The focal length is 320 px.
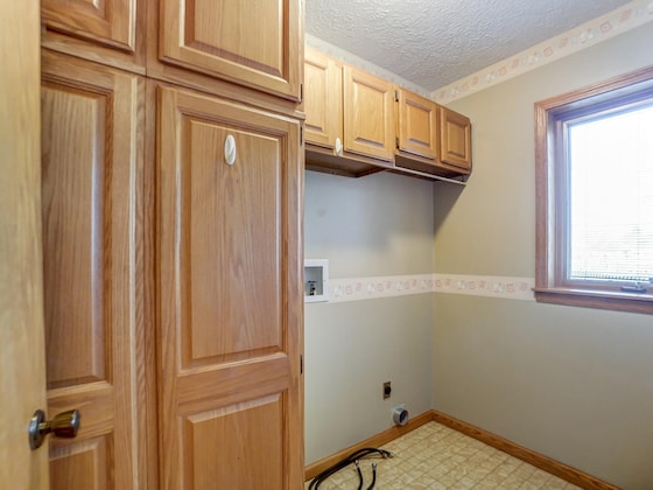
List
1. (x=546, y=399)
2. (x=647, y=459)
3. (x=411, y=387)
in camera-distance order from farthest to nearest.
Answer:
(x=411, y=387)
(x=546, y=399)
(x=647, y=459)

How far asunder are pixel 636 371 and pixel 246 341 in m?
1.97

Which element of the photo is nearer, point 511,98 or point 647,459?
point 647,459

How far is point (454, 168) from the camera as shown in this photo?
2.21m

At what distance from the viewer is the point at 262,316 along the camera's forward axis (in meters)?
1.00

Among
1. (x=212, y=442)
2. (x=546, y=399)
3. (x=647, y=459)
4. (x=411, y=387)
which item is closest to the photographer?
(x=212, y=442)

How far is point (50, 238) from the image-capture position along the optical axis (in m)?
0.72

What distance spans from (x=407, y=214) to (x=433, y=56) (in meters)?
1.05

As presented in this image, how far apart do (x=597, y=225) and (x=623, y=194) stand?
205mm

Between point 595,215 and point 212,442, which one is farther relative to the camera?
point 595,215

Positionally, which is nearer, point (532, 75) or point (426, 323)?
point (532, 75)

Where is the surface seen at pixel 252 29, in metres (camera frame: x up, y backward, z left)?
(0.65, -0.98, 0.22)

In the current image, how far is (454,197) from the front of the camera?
244 centimetres

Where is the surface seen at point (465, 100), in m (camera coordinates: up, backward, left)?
(1.06, -2.37, -1.02)

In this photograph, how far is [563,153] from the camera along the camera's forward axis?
6.57 feet

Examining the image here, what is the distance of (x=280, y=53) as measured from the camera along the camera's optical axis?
1047 millimetres

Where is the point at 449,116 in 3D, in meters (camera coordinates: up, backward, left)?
(0.87, -2.17, -0.83)

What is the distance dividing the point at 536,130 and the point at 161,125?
2.11m

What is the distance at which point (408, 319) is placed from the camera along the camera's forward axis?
7.87 ft

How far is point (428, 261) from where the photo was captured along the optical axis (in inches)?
99.8

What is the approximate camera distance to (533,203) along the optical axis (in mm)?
2016

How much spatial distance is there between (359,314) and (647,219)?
64.7 inches

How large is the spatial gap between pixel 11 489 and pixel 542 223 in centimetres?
239
